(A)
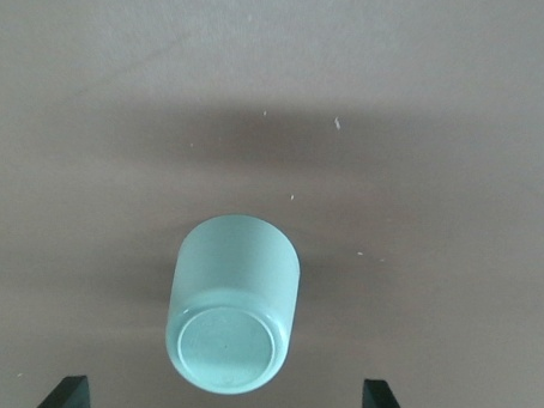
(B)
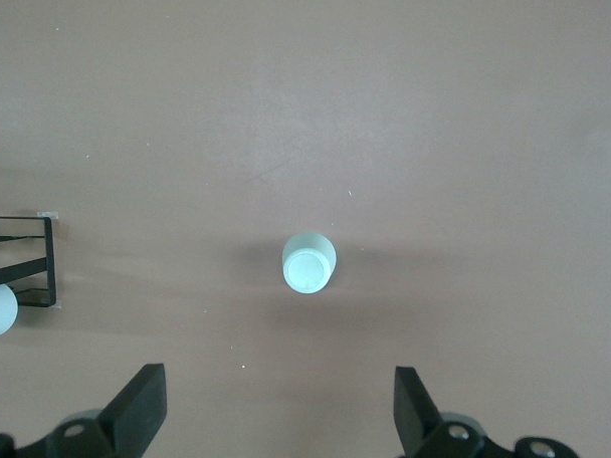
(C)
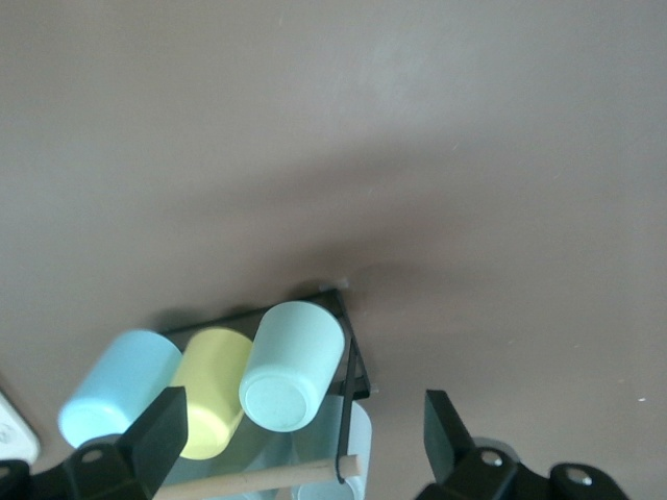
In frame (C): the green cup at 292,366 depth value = 28cm
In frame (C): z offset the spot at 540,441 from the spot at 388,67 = 11cm
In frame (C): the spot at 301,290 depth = 43cm
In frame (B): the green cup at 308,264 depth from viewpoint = 47cm
